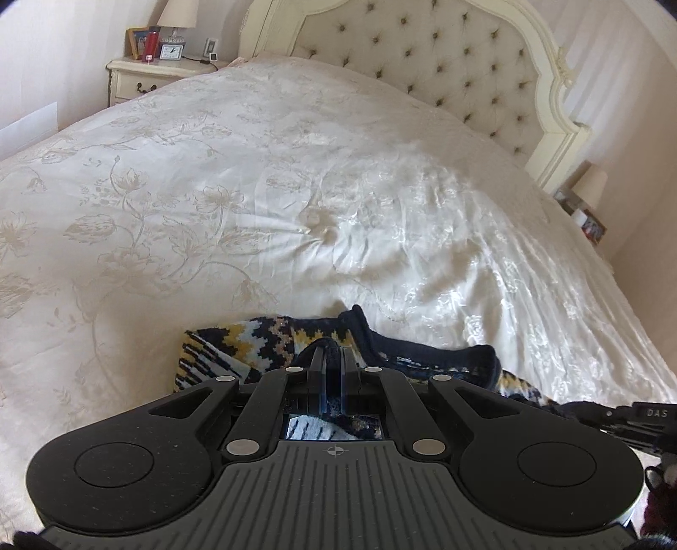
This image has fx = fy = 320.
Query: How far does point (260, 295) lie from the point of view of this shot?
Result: 29.8 centimetres
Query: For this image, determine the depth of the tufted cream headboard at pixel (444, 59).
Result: 111.3 centimetres
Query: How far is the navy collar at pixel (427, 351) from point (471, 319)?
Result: 12.1 centimetres
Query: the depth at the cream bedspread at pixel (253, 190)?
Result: 41.3 centimetres
